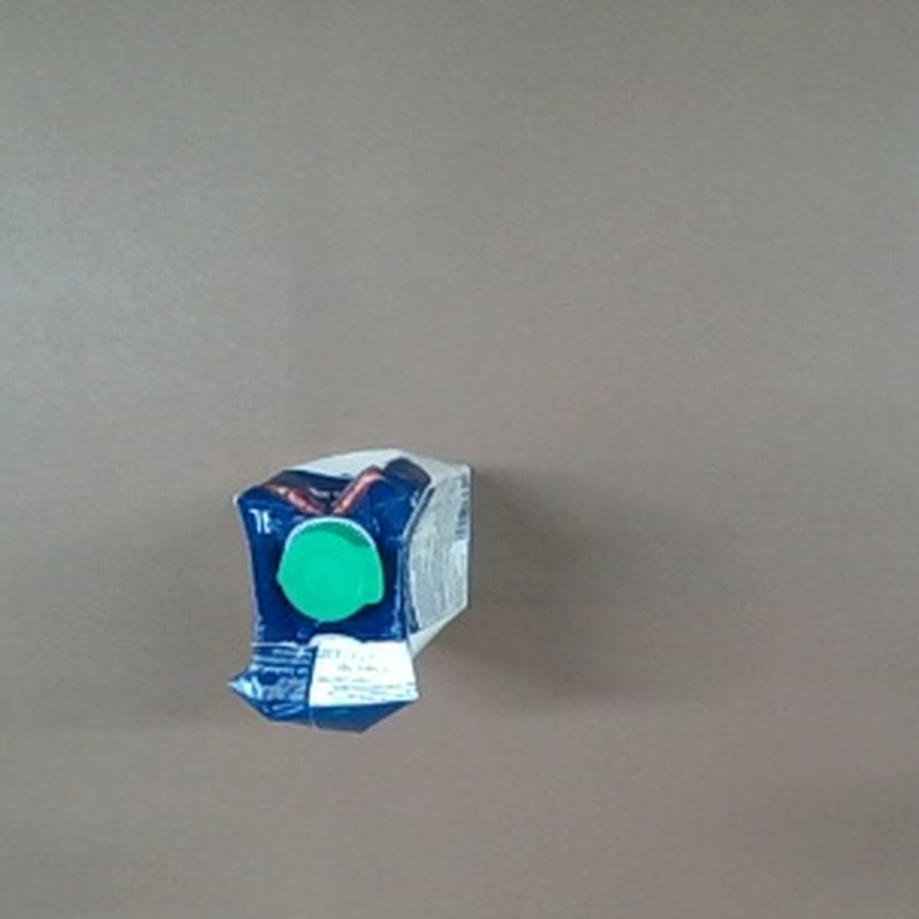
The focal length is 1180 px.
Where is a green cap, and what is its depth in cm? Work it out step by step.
Position in the image: (326, 571)
Opposite edges: (280, 570), (380, 570)
Size in the image = 380 - 280 = 100 px
Physical size ≈ 3.3 cm
Depth = focal length × physical size / size in the image = 1180 × 3.3 / 100 = 38.9 cm
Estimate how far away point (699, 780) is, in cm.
59.8
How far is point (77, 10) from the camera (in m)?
0.526
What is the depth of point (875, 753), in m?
0.595
